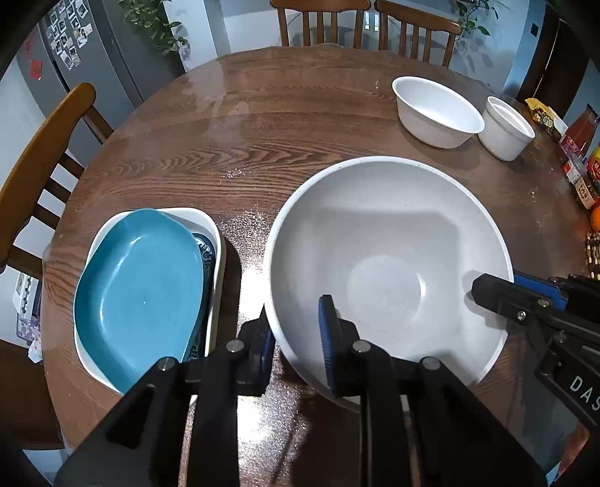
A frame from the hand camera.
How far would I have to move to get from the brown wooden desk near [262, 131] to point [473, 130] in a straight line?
roughly 0.234 m

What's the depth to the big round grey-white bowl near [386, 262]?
The camera is 0.149 m from the big round grey-white bowl near [386, 262].

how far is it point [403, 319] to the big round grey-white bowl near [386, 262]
roughly 0.040 m

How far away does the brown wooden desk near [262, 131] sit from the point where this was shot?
0.227 m or so.

